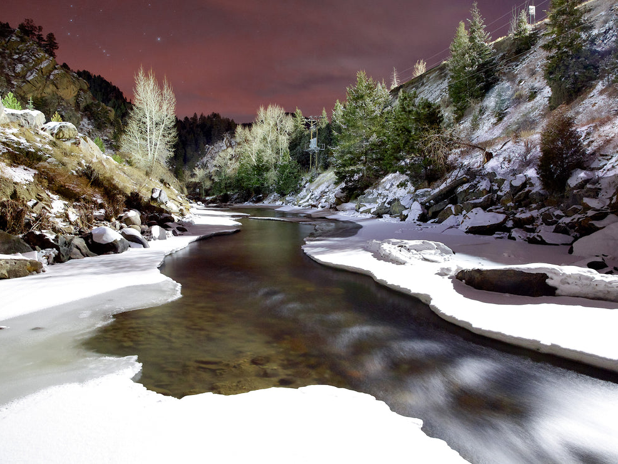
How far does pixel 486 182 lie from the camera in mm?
13610

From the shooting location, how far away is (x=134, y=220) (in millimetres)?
13426

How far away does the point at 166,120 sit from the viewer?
104ft

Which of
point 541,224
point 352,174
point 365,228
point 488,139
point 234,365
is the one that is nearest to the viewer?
point 234,365

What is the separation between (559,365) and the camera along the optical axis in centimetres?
380

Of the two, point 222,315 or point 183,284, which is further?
point 183,284

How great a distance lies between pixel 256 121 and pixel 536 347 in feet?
181

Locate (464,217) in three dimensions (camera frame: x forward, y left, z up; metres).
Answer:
(13.08, -6.83, 0.65)

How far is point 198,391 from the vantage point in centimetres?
324

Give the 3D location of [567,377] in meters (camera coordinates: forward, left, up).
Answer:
(3.56, -3.09, -1.74)

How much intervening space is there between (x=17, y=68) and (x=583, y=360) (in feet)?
254

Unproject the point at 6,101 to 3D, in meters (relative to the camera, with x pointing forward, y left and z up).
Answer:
(17.31, 17.21, 7.40)

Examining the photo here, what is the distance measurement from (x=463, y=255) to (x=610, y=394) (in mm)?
5762

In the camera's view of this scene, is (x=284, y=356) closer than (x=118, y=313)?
Yes

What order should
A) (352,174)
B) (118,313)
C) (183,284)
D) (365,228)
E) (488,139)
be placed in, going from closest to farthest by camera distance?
(118,313), (183,284), (365,228), (488,139), (352,174)

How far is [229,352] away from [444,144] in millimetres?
17743

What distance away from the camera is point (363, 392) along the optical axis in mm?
3349

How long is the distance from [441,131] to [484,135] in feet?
23.8

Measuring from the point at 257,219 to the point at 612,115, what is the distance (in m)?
22.1

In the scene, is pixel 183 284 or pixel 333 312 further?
pixel 183 284

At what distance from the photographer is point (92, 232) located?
34.0 feet

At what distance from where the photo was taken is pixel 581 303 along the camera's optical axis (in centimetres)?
477

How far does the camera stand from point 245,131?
194ft
